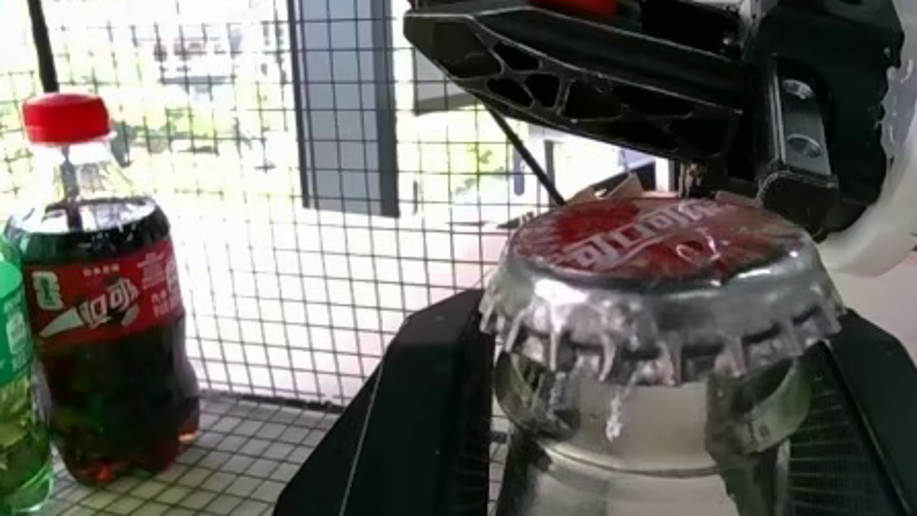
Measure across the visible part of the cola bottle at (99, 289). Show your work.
Real size ≈ 15.2 cm
Endpoints: (63, 95), (132, 466)
Size in pixels = √((132 - 63)² + (466 - 95)²) = 377 px
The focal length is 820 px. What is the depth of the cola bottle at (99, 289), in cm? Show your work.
Depth = focal length · real size / size in pixels = 820 · 15.2 / 377 = 33.1 cm
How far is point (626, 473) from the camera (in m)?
0.076
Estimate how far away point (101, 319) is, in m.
0.310
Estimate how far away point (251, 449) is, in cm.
36.3
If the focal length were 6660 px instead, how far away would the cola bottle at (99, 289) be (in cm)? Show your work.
Depth = focal length · real size / size in pixels = 6660 · 15.2 / 377 = 268.5 cm
